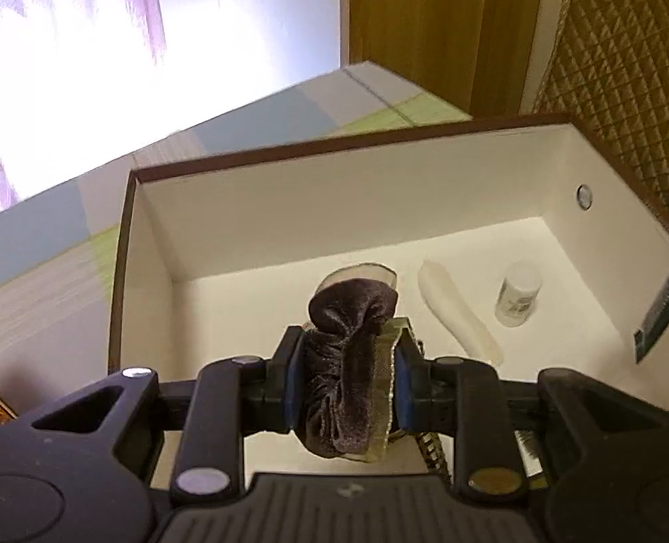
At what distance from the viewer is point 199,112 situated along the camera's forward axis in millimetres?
1267

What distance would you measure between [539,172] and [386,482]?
15.05 inches

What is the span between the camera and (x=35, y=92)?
110.5cm

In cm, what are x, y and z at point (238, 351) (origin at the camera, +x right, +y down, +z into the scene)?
(-6.9, 5.9, 35.5)

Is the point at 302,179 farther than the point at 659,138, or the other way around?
the point at 659,138

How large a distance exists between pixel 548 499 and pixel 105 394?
0.259 ft

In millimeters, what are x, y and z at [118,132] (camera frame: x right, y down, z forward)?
(-647, -399, 1342)

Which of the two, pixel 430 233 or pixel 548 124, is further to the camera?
pixel 430 233

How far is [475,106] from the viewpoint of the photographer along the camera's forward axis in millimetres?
910

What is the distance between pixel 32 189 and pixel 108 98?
1.180 feet

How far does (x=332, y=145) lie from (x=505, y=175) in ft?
0.496

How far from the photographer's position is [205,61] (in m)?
1.060

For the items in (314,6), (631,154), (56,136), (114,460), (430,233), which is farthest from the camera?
(56,136)

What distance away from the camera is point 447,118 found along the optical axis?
1.812 ft

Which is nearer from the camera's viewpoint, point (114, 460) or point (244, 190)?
point (114, 460)

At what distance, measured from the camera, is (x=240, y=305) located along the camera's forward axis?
0.383 m

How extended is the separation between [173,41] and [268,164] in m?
1.074

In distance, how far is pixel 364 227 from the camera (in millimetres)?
395

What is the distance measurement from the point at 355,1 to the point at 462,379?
614 mm

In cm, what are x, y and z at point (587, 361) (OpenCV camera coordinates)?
(18.9, 7.2, 33.8)

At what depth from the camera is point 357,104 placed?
0.577m

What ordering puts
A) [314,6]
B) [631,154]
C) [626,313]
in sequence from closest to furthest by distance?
1. [626,313]
2. [314,6]
3. [631,154]

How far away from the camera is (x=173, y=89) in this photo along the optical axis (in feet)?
4.418
